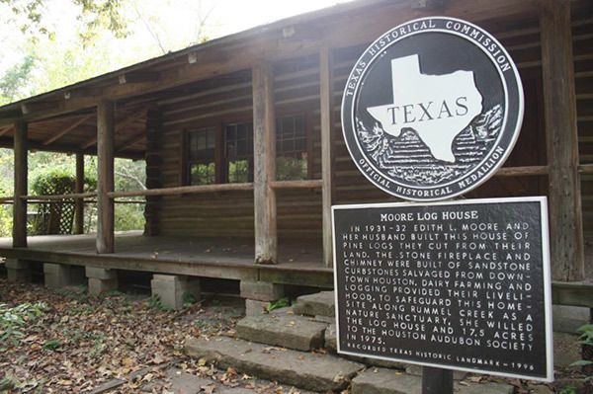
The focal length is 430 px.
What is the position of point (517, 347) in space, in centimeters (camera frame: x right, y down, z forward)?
(107, 73, 211)

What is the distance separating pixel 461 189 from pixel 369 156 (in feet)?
1.89

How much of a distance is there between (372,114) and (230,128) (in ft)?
26.1

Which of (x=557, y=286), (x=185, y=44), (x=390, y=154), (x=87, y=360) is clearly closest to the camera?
(x=390, y=154)

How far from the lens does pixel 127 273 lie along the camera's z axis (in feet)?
31.0

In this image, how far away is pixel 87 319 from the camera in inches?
252

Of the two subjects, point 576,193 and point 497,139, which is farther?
point 576,193

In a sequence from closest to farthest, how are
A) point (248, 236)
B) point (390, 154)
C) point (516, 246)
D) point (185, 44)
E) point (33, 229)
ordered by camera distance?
point (516, 246) < point (390, 154) < point (248, 236) < point (33, 229) < point (185, 44)

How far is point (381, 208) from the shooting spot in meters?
2.59

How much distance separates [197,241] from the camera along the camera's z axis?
9.74 meters

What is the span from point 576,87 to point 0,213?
890 inches

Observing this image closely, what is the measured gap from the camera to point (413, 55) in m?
2.51

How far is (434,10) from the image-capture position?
4.60m

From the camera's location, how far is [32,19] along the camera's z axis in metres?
12.4

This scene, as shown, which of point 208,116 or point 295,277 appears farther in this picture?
point 208,116

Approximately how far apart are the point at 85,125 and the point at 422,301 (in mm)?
11725

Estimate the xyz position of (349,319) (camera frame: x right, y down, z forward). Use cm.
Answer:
(32, 75, 266)

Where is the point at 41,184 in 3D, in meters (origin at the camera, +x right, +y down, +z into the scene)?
(-9.74, -0.49, 16.58)

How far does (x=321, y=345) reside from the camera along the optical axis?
14.4 feet

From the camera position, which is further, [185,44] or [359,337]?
[185,44]

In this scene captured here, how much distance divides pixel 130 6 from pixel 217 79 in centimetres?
2285

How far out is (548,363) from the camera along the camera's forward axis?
2.03m

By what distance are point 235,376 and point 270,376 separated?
39 centimetres
